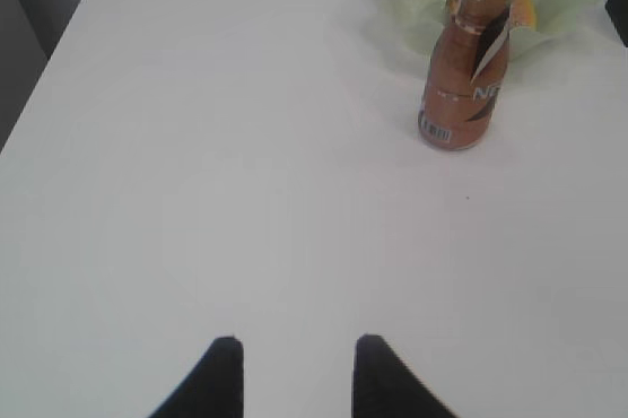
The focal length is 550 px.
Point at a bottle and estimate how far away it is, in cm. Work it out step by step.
Location: (469, 64)
Opposite edges: (433, 53), (506, 69)
Span in pixels = sqrt((506 - 433)**2 + (69 - 53)**2) = 75 px
Physical span ~ 5.5 cm
Depth = focal length * physical span / span in pixels = 550 * 5.5 / 75 = 40.3 cm
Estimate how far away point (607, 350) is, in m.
0.370
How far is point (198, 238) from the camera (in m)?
0.439
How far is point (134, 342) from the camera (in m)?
0.389
